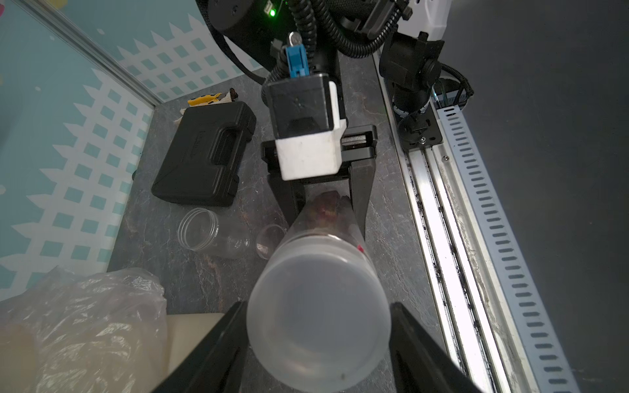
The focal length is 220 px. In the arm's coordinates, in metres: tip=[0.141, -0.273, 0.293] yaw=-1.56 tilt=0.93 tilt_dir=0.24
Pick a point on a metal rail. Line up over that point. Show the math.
Metal rail: at (439, 238)
Going straight down, the gripper lands at: (317, 314)
Offset right in the picture ≈ 0.114 m
Offset up in the picture ≈ 0.087 m
Picture right, in the arm's axes = (cos(yaw), sin(yaw)) = (cos(-1.56), sin(-1.56)) = (0.011, -1.000)
Picture up, in the arm's axes = (-sin(yaw), cos(yaw)) = (1.000, 0.011)
Move = offset right × picture right + offset up × picture up = 0.114 × (0.011, -1.000) + 0.087 × (1.000, 0.011) = (0.088, -0.113) m
Target = tip + move = (0.141, -0.273) + (0.088, -0.113) = (0.229, -0.386) m
Length of the move = √(0.088² + (-0.113)²) = 0.143 m
Lined up to begin with (within 0.02 m)? 0.143 ≥ 0.02, so no
